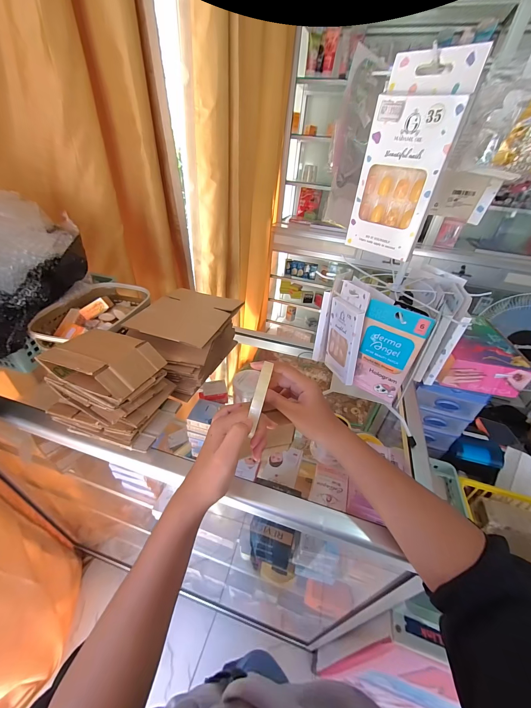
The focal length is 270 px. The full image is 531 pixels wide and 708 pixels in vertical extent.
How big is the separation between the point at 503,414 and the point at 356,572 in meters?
1.589

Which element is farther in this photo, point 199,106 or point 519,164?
point 199,106

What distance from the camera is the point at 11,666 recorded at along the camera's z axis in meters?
0.694

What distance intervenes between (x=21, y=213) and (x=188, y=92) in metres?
0.720

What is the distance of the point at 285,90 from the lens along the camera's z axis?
1222mm

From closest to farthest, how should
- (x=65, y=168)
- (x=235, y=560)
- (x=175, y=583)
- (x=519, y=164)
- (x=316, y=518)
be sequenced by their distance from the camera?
(x=519, y=164)
(x=175, y=583)
(x=316, y=518)
(x=65, y=168)
(x=235, y=560)

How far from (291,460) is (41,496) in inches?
34.24

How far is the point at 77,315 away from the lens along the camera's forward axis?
556 mm

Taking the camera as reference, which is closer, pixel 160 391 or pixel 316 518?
pixel 316 518

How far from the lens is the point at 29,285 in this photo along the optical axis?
1.545 ft

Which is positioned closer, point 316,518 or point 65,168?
point 316,518

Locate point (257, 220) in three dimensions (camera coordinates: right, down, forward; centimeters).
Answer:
(-4.4, -69.6, 139.4)

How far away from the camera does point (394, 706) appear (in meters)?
0.741

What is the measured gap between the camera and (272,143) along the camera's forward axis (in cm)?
126.7

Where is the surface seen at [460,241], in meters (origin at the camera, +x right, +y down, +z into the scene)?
(1.179, -0.680, 1.612)

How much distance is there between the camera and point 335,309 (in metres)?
0.402

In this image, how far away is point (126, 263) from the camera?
809mm

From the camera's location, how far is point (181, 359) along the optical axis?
1.547 ft

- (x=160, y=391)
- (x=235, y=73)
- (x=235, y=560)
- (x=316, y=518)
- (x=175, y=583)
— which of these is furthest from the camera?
(x=235, y=73)

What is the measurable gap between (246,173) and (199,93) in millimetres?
378

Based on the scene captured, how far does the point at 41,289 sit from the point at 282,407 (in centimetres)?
47.8

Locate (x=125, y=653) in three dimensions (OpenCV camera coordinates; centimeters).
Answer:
(-12.5, 26.7, 23.8)

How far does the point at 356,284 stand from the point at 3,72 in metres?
0.740
